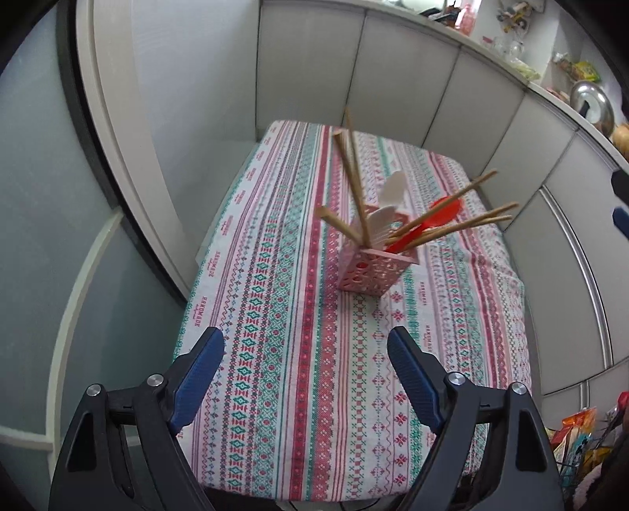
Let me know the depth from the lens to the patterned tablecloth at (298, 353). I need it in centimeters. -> 27.9 centimeters
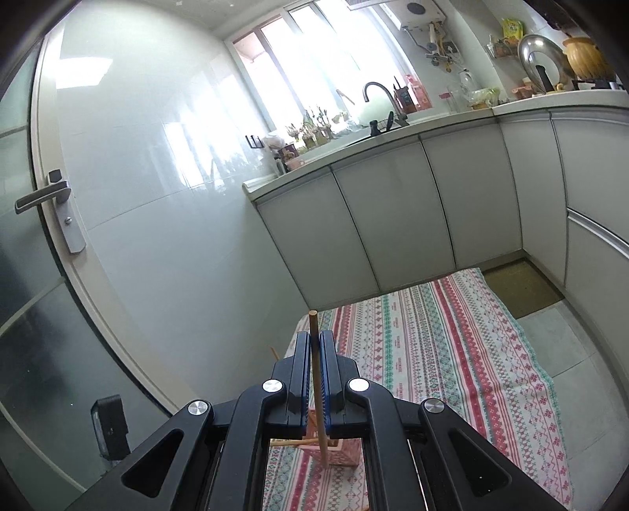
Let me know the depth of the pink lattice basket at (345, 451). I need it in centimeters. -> 28.9 centimeters
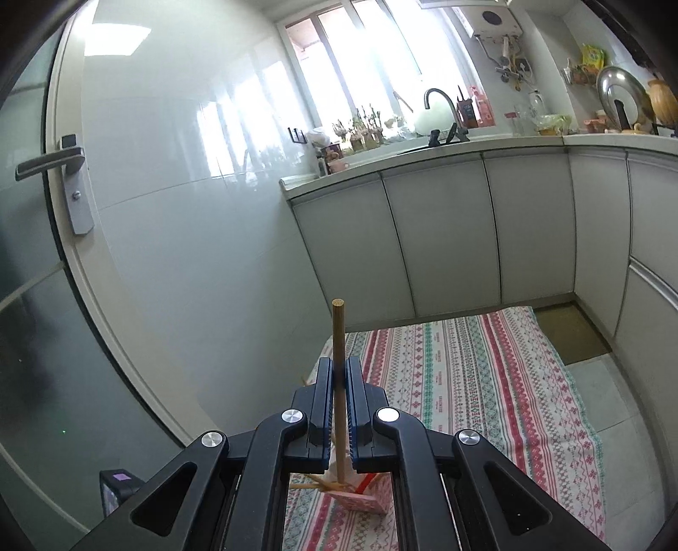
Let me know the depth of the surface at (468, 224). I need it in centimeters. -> 90.7 centimeters
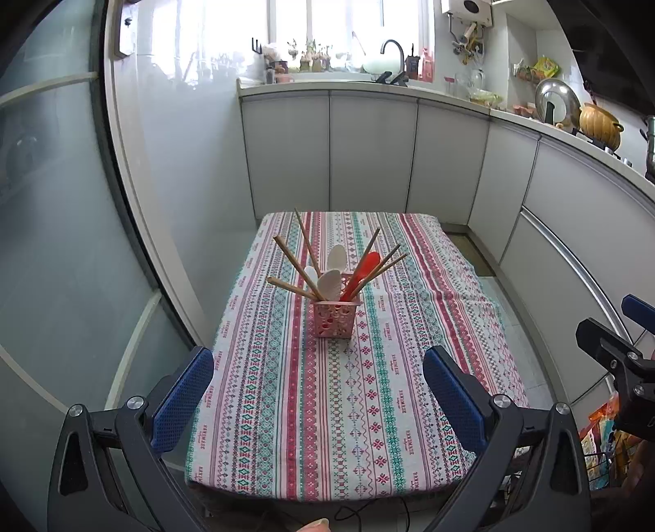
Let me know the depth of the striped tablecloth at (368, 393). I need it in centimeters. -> 37.2 centimeters
